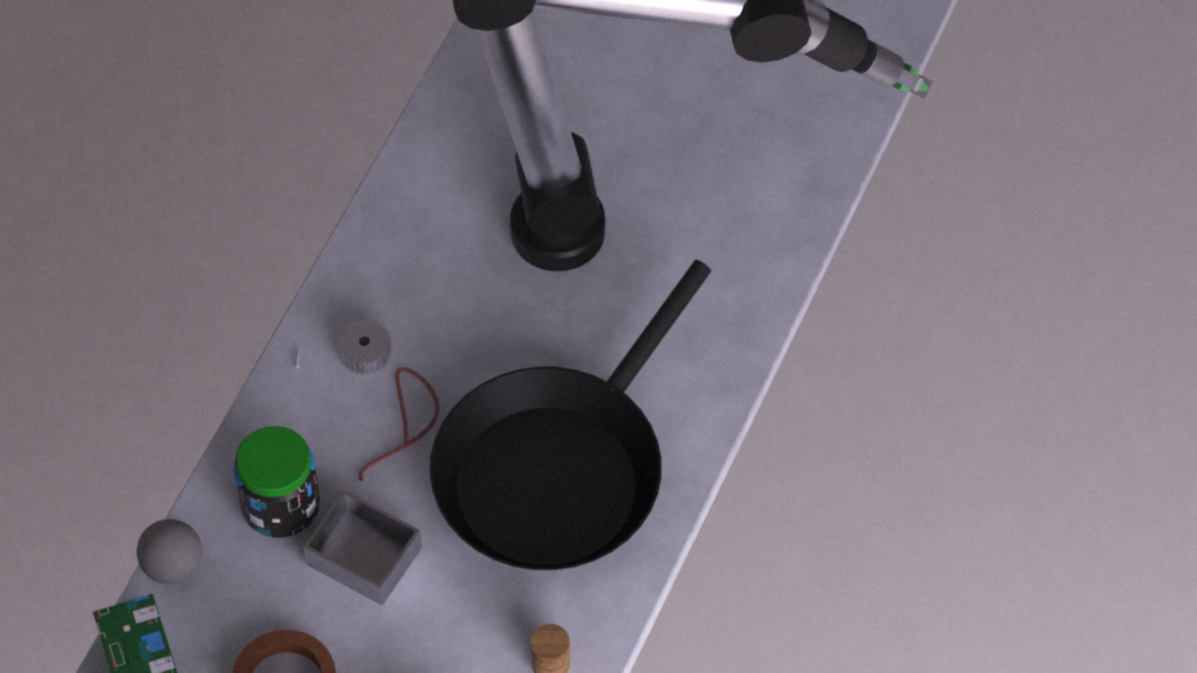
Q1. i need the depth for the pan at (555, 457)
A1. 347 cm.

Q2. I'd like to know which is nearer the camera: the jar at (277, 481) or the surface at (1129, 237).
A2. The jar at (277, 481).

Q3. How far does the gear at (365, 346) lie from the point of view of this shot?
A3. 351 cm.

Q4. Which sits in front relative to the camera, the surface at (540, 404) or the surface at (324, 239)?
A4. The surface at (540, 404).

